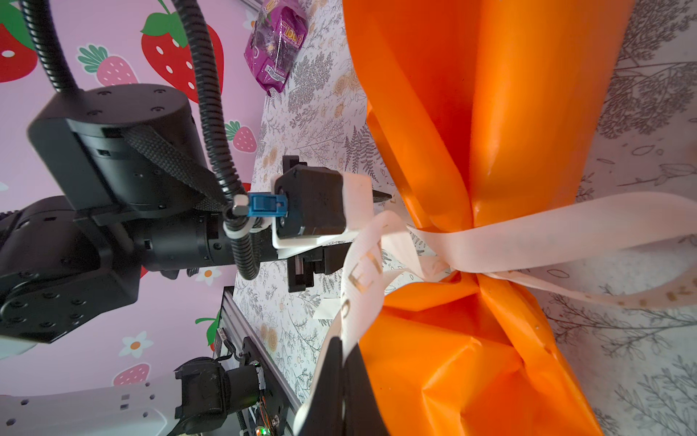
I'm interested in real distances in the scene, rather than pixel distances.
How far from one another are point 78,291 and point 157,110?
4.60 inches

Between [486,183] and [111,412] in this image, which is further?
[111,412]

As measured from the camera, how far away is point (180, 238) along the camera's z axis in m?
0.177

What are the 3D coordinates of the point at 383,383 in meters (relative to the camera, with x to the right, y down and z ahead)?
(0.024, 0.099, 0.151)

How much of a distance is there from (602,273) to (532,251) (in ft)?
0.218

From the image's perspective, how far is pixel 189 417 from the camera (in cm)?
35.1

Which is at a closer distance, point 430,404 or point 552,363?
point 552,363

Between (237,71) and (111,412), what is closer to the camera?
(111,412)

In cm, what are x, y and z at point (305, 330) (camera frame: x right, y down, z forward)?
(-6.1, 17.2, 38.2)

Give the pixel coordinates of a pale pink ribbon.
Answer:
(546, 233)

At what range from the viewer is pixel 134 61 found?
52.3 centimetres

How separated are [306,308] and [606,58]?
38.9 cm

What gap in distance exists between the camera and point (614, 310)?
0.145 m

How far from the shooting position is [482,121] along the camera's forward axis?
4.83 inches

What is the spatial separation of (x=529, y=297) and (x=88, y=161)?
0.832 ft

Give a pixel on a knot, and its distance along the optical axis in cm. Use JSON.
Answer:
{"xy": [452, 264], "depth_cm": 15.5}

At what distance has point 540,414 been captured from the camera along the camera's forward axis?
5.50 inches

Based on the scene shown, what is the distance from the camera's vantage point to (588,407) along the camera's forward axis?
0.118m

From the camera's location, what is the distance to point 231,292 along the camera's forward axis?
2.240 feet
